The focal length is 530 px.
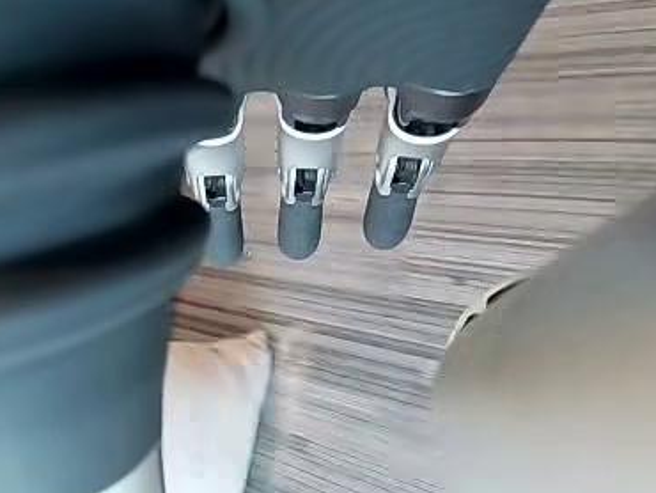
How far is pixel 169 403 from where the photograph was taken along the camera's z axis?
584mm

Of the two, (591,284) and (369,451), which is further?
(369,451)

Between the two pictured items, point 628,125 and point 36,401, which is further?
point 628,125

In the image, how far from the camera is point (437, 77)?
0.102 metres

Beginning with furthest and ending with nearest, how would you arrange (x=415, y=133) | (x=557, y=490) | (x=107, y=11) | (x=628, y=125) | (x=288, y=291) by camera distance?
(x=288, y=291) → (x=628, y=125) → (x=415, y=133) → (x=557, y=490) → (x=107, y=11)

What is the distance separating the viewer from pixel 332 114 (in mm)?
140

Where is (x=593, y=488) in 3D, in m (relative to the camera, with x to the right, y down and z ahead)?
(0.049, 0.045, 0.101)

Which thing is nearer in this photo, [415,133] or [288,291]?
[415,133]

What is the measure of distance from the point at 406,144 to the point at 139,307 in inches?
4.18

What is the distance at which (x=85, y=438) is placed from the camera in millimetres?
64

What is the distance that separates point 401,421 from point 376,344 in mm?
93

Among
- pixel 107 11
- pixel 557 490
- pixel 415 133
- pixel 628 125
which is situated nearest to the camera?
pixel 107 11

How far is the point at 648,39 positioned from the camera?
60.0cm

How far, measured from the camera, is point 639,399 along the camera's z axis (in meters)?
0.104

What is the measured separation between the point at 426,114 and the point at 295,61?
2.37 inches

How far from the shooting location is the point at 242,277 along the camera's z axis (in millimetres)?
759

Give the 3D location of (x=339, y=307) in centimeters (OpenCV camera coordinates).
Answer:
(1.4, 8.0, 68.4)

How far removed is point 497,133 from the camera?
25.43 inches

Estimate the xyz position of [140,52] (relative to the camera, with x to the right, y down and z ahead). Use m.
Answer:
(-0.016, -0.016, 0.046)

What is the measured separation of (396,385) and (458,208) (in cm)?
21.7

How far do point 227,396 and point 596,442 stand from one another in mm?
584

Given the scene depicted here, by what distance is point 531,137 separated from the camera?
629 mm

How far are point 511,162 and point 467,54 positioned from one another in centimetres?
56.5
